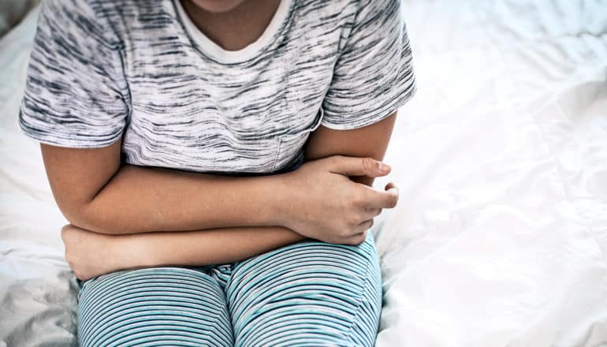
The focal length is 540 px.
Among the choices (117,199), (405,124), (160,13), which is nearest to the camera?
(160,13)

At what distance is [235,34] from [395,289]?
1.35ft

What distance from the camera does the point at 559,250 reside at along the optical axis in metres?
0.75

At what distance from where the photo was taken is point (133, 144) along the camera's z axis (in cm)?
70

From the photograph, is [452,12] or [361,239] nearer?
[361,239]

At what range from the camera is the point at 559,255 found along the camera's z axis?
29.3 inches

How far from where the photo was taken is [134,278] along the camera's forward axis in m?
0.70

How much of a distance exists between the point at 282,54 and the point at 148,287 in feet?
1.12

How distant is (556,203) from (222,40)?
1.83 ft

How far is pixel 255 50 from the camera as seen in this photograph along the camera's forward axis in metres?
0.60

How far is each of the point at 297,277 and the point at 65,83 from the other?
36cm

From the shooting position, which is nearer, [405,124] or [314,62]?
[314,62]

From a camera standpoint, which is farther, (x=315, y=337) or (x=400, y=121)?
(x=400, y=121)

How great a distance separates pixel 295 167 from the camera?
0.80 m

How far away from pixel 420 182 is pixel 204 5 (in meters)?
0.52

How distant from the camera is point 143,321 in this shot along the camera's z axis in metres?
0.65

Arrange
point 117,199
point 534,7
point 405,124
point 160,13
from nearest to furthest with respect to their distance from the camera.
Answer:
point 160,13 < point 117,199 < point 405,124 < point 534,7

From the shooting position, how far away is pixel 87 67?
22.1 inches

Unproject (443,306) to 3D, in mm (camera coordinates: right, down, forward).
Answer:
(186, 177, 717)

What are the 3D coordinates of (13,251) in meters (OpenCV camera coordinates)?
(-0.44, 0.12, 0.81)

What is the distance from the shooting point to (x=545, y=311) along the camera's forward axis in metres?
0.68

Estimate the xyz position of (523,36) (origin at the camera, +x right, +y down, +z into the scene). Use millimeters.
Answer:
(478, -296, 1167)

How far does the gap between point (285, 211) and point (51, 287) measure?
360 millimetres
